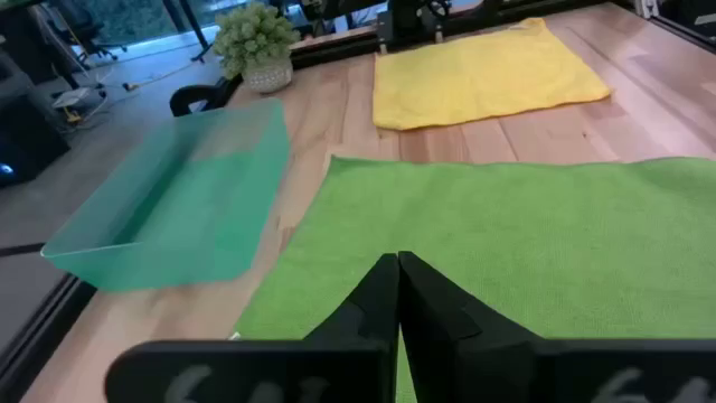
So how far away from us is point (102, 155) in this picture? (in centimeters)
293.7 cm.
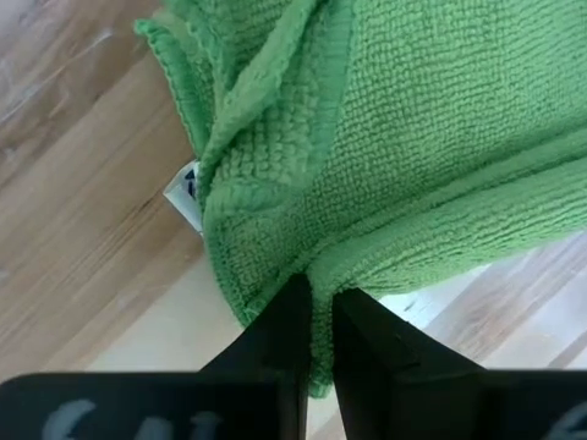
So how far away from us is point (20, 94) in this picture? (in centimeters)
7.3 cm.
